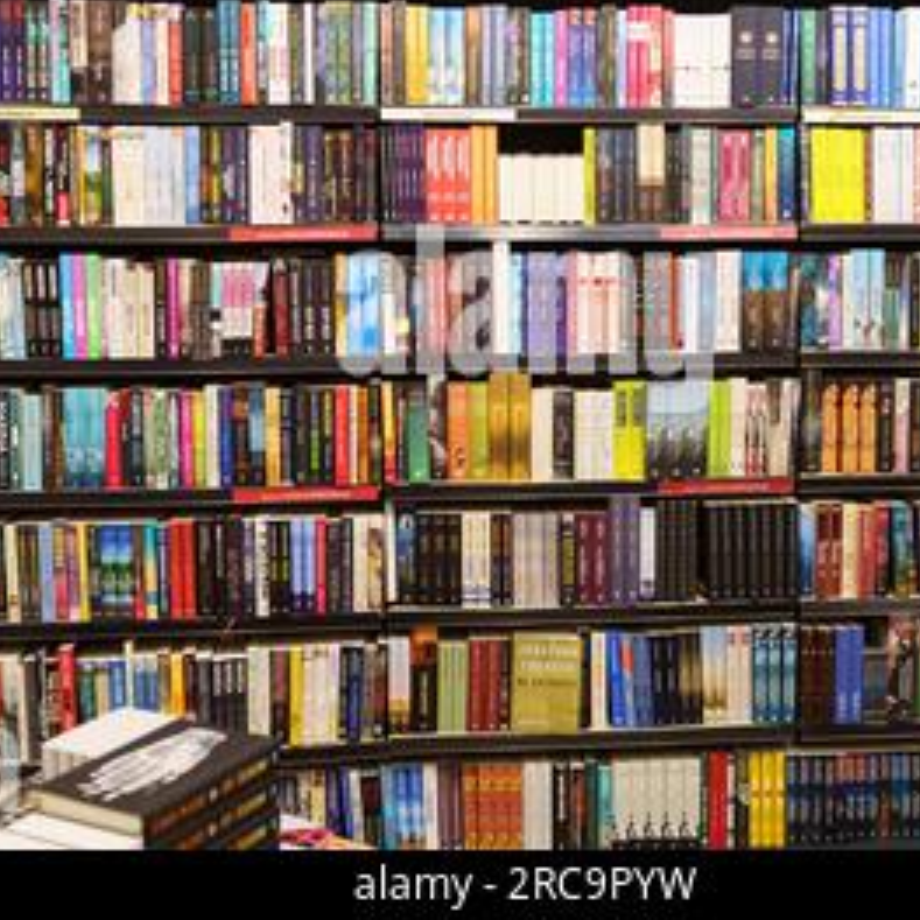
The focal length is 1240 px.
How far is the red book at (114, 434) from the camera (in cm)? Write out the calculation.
Opposite edges: (116, 391), (114, 489)
True size ≈ 21.9 cm
Size in pixels = √((116 − 114)² + (489 − 391)²) = 98 px
Distance = focal length × true size / size in pixels = 1240 × 21.9 / 98 = 277.1 cm
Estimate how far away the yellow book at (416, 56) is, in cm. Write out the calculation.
Opposite edges: (417, 6), (416, 105)
True size ≈ 22.3 cm
Size in pixels = √((417 − 416)² + (105 − 6)²) = 99 px
Distance = focal length × true size / size in pixels = 1240 × 22.3 / 99 = 279.3 cm
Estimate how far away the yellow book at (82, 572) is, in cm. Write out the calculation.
Opposite edges: (81, 522), (81, 621)
True size ≈ 22.3 cm
Size in pixels = 621 − 522 = 99 px
Distance = focal length × true size / size in pixels = 1240 × 22.3 / 99 = 279.3 cm
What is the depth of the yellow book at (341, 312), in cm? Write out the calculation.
Opposite edges: (340, 253), (341, 357)
True size ≈ 23.5 cm
Size in pixels = √((341 − 340)² + (357 − 253)²) = 104 px
Distance = focal length × true size / size in pixels = 1240 × 23.5 / 104 = 280.2 cm
